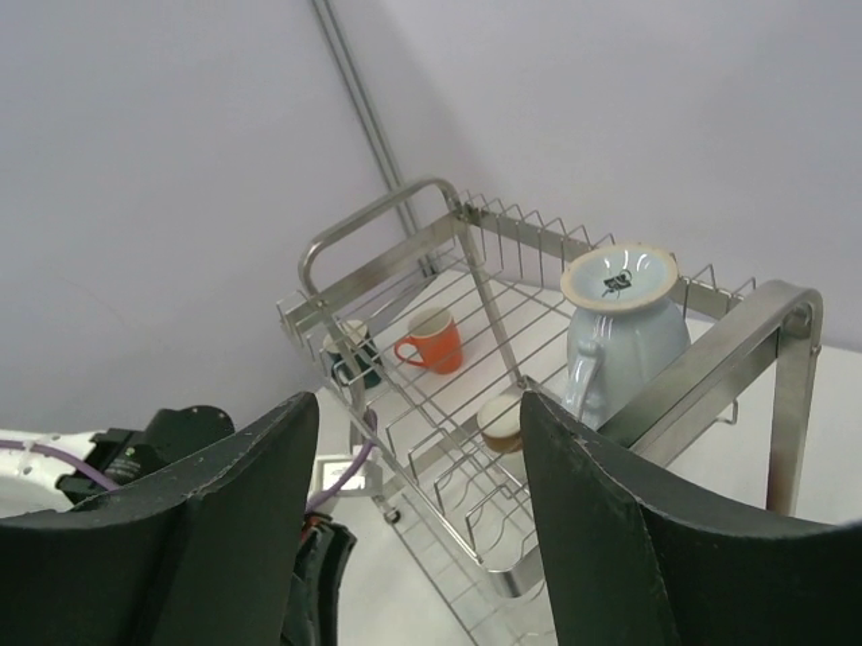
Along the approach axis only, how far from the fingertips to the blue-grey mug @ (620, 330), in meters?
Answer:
0.109 meters
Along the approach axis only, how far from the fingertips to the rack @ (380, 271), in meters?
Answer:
0.337 meters
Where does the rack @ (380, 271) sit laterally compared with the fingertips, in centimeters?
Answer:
5.0 centimeters to the left
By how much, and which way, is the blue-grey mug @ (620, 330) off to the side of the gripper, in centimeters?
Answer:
11.1 centimeters to the right
